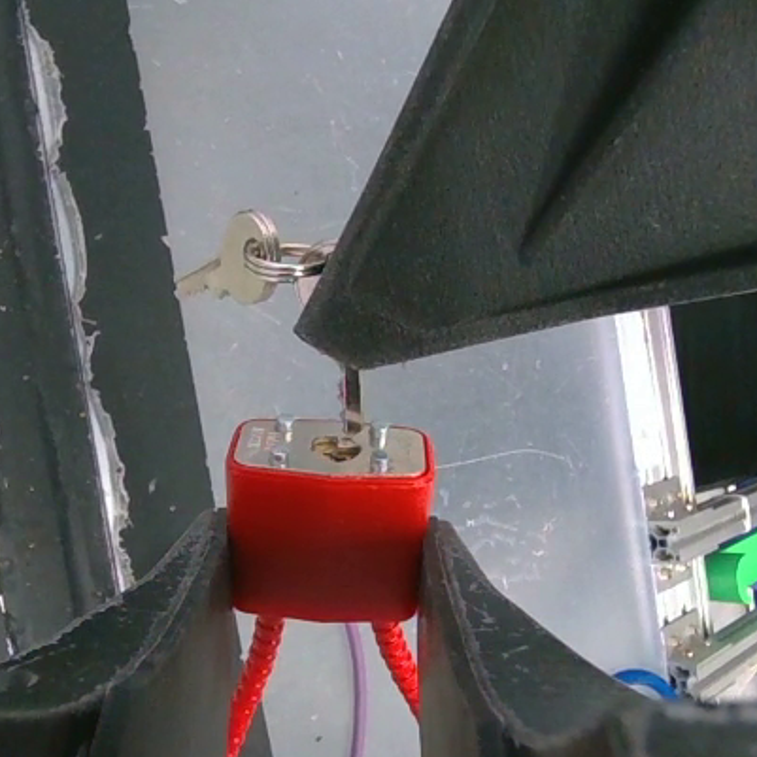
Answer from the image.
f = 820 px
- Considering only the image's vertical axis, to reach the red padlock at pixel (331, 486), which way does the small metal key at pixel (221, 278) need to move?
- Down
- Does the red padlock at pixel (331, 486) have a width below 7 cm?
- Yes
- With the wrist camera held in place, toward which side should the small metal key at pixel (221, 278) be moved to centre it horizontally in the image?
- Right
